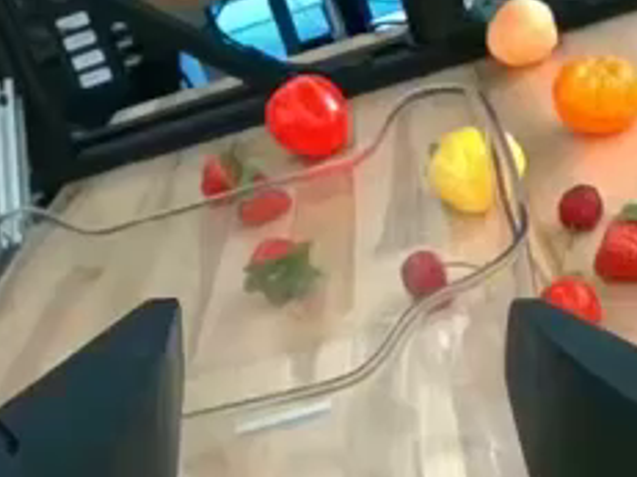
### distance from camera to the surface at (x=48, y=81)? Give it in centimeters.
74 centimeters

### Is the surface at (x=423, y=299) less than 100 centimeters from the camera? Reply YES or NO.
YES

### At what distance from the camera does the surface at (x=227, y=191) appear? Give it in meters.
0.65 meters

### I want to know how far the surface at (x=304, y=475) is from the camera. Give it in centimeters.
36 centimeters

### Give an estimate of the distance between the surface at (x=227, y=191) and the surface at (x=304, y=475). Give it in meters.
0.32 meters

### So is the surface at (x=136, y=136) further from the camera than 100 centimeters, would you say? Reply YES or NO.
NO

